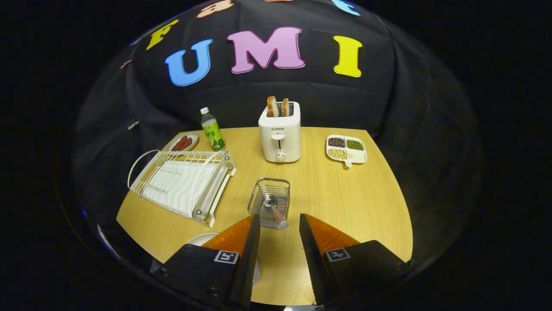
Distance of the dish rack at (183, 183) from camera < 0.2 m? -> no
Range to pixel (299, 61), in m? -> Roughly 0.482 m from the viewpoint.
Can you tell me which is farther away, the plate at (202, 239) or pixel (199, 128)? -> That's pixel (199, 128).
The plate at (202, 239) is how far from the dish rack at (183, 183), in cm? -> About 24.2 cm apart.
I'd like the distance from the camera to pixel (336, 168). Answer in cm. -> The camera is 41.2 cm from pixel (336, 168).
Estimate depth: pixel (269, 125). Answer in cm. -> Its depth is about 36.7 cm.
